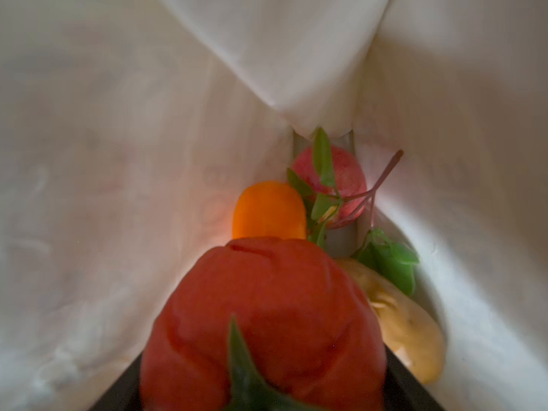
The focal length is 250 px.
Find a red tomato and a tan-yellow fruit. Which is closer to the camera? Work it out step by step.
Red tomato: pixel (285, 269), depth ≈ 7.6 cm
Tan-yellow fruit: pixel (412, 336), depth ≈ 14.2 cm
Depths: 7.6 < 14.2
Closer: red tomato
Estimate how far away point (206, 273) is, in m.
0.08
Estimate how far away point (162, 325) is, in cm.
7.4
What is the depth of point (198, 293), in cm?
7.5
